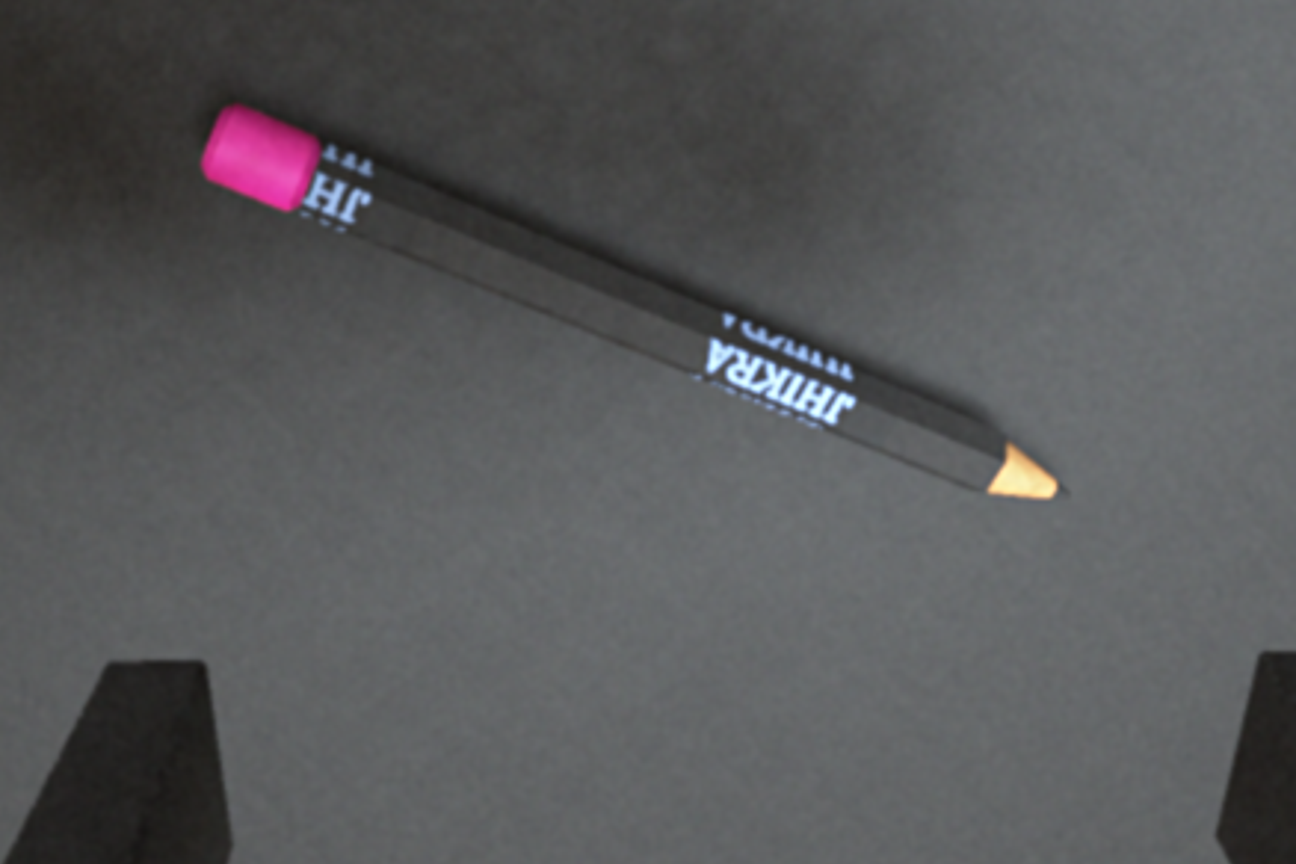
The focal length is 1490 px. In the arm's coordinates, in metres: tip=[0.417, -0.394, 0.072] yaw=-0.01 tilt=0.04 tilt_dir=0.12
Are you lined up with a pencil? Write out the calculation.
Pencil: pixel (611, 303)
Where the gripper would land: (647, 333)
Gap right in the image ≈ -0.004 m
Gap up in the image ≈ 0.004 m
Image right, in the arm's axes = (cos(yaw), sin(yaw)) = (cos(-0.01), sin(-0.01)) = (1.000, -0.010)
Image up, in the arm's axes = (-sin(yaw), cos(yaw)) = (0.010, 1.000)
Move = gap right · image right + gap up · image up = -0.004 · (1.000, -0.010) + 0.004 · (0.010, 1.000) = (-0.004, 0.004) m
Goal = tip + move = (0.417, -0.394) + (-0.004, 0.004) = (0.413, -0.390) m
Length of the move = √((-0.004)² + 0.004²) = 0.006 m
Lined up (within 0.02 m)? 0.006 < 0.02, so yes
